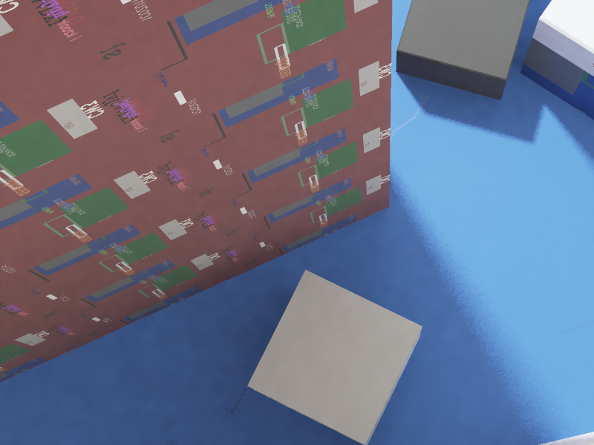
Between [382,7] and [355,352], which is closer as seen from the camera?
[382,7]

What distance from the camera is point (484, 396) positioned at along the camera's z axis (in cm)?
41.0

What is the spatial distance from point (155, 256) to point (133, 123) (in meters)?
0.112

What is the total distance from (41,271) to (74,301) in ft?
0.152

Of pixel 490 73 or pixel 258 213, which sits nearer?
pixel 258 213

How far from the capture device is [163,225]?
1.038ft

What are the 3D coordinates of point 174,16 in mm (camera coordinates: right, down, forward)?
(-18, -31, 198)

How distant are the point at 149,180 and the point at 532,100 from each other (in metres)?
0.186

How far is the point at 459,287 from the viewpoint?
416mm

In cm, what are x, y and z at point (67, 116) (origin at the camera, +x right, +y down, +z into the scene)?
(-3.7, -1.7, 21.8)

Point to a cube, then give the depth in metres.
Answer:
(335, 357), 0.378 metres

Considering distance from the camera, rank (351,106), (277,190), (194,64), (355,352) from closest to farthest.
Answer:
(194,64) < (351,106) < (277,190) < (355,352)

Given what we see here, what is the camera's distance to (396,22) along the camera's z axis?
0.433 meters

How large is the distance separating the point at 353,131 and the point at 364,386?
0.095 meters

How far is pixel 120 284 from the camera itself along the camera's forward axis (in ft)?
1.176

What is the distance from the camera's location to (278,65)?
0.789 ft

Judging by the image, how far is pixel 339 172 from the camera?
344mm

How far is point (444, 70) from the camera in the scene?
41.2 centimetres
